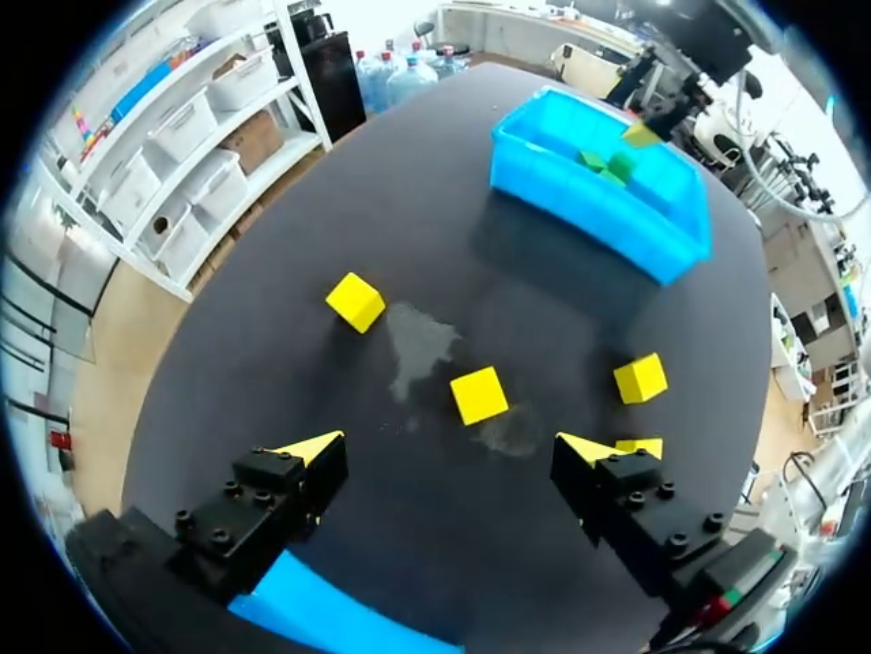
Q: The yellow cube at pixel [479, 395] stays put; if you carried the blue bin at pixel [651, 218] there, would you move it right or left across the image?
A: left
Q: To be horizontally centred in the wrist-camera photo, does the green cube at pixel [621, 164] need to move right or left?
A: left
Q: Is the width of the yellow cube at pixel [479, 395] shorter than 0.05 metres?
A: yes
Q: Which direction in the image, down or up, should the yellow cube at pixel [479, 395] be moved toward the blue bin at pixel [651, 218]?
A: up
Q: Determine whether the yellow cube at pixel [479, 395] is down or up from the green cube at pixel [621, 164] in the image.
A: down
